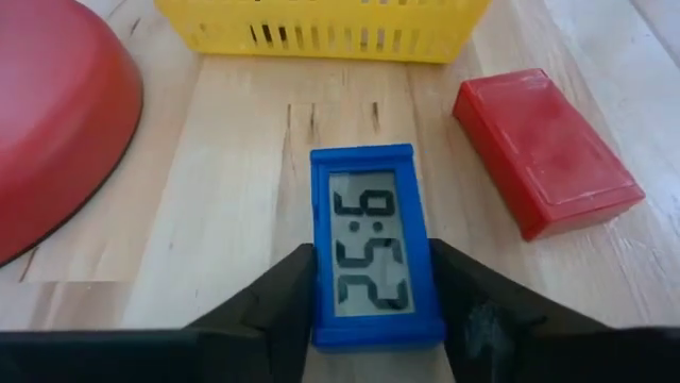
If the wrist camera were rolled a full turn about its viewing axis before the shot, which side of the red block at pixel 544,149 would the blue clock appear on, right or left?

left

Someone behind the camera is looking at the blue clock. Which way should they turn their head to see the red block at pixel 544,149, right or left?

right

